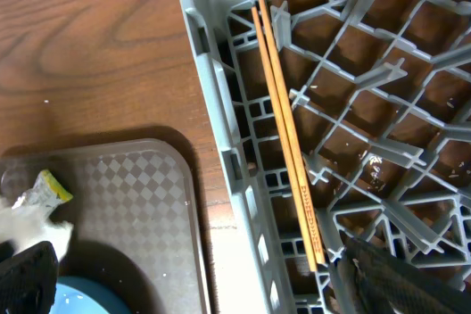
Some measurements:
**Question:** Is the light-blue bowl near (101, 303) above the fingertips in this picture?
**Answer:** no

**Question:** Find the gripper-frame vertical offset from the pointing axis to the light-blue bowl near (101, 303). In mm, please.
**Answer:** down 200 mm

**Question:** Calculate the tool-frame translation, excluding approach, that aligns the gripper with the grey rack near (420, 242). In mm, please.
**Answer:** right 140 mm, then down 50 mm

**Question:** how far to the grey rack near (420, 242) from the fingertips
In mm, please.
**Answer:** 164 mm

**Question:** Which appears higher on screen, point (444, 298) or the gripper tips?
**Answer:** the gripper tips

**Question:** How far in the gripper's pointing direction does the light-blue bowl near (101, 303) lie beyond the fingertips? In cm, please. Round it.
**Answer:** 15 cm

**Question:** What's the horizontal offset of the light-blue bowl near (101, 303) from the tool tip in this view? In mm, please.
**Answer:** left 102 mm

